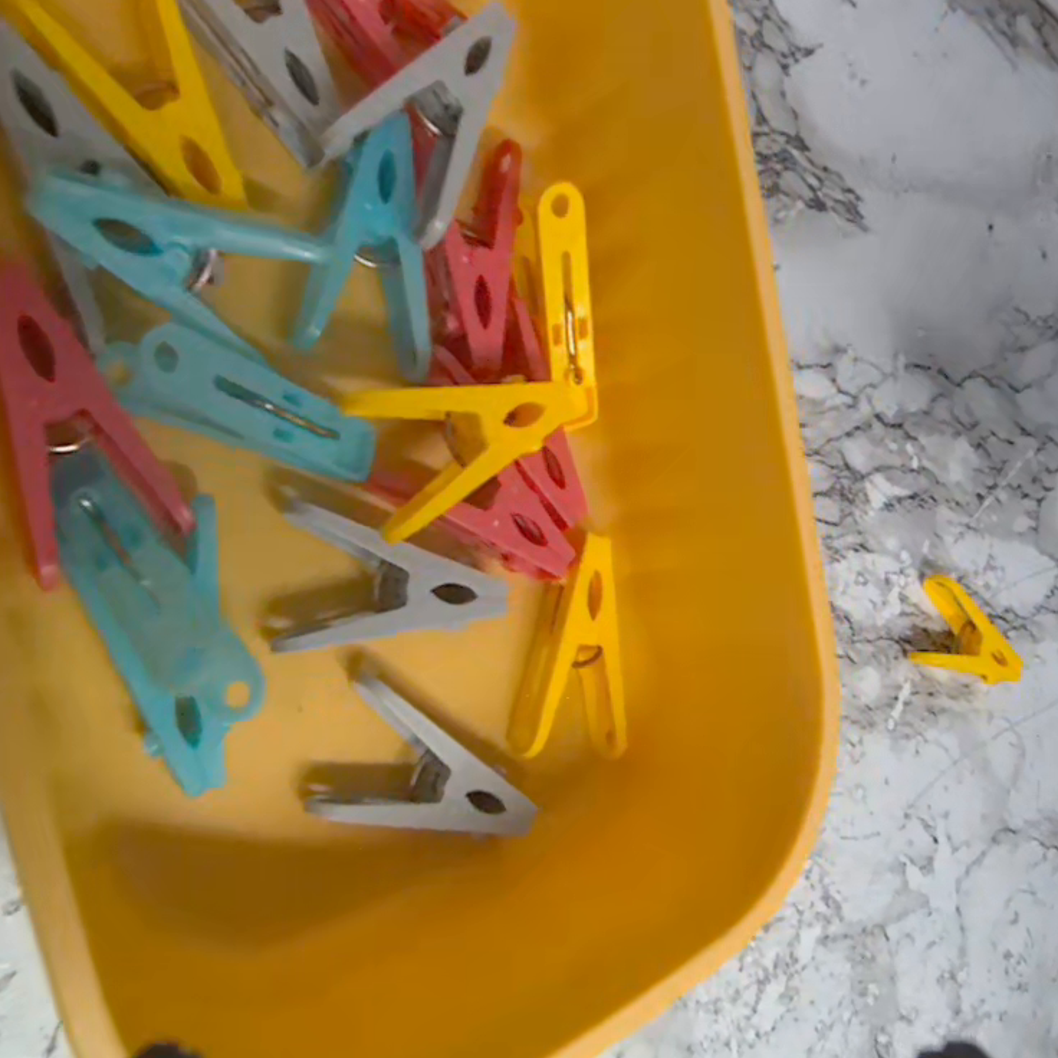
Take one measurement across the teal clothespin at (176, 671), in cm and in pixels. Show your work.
Real size ≈ 5.8 cm
Opposite edges: (124, 487), (210, 789)
Apparent size = √((210 - 124)² + (789 - 487)²) = 314 px
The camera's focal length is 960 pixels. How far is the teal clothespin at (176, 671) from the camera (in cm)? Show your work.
Depth = focal length · real size / apparent size = 960 · 5.8 / 314 = 17.7 cm
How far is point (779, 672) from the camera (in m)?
0.223
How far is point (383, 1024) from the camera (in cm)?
18.8
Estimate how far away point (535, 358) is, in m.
0.236
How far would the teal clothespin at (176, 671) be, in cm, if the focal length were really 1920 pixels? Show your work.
Depth = focal length · real size / apparent size = 1920 · 5.8 / 314 = 35.5 cm
